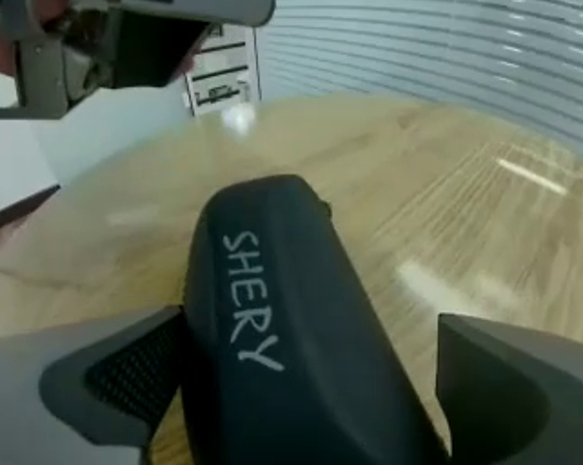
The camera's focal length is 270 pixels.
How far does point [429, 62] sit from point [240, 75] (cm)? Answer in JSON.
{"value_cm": 183.0}

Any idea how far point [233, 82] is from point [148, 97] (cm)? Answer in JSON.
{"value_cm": 76.0}

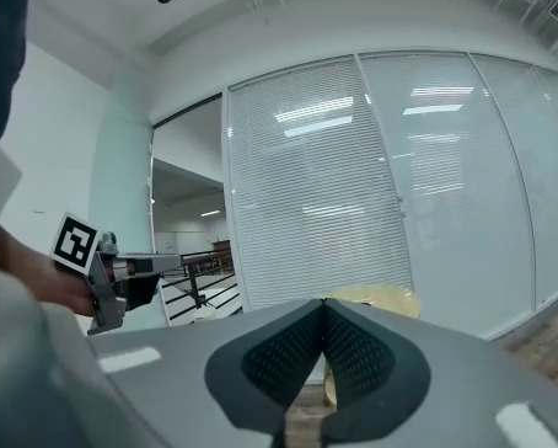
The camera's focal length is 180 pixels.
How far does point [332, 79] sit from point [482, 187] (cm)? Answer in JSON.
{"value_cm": 145.1}

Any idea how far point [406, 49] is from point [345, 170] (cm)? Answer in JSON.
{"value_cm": 125.9}

